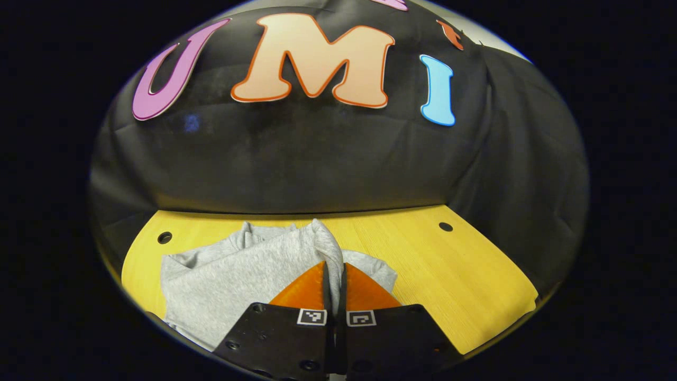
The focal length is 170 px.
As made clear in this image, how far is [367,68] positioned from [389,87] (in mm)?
73

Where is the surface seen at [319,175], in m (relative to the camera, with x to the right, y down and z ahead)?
(-0.046, -0.048, 0.401)

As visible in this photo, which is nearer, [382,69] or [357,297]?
[357,297]

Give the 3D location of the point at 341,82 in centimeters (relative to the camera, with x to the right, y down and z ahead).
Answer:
(0.6, -26.2, 28.5)

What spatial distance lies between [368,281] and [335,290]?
0.025 metres

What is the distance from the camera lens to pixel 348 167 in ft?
1.305

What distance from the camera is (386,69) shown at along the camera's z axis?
27.6 cm

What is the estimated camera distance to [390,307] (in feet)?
0.230

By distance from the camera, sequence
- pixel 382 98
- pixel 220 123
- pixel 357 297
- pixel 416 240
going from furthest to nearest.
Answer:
1. pixel 416 240
2. pixel 382 98
3. pixel 220 123
4. pixel 357 297

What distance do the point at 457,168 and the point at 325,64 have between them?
55.3cm

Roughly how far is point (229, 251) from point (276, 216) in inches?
7.54

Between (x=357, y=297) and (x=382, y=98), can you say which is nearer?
(x=357, y=297)

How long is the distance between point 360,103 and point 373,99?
3.4 centimetres

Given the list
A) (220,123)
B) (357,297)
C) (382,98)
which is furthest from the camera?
(382,98)

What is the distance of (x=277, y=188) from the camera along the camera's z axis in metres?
0.403

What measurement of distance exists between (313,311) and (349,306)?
0.022m

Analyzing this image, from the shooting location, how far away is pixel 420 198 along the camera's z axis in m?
0.534

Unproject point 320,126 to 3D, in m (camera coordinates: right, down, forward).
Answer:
(-0.039, -0.163, 0.337)

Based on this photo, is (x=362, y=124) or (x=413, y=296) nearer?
(x=413, y=296)

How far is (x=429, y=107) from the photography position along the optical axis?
355 millimetres

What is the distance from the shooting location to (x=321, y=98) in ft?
0.976

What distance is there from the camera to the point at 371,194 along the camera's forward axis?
472 millimetres

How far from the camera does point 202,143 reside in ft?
0.876
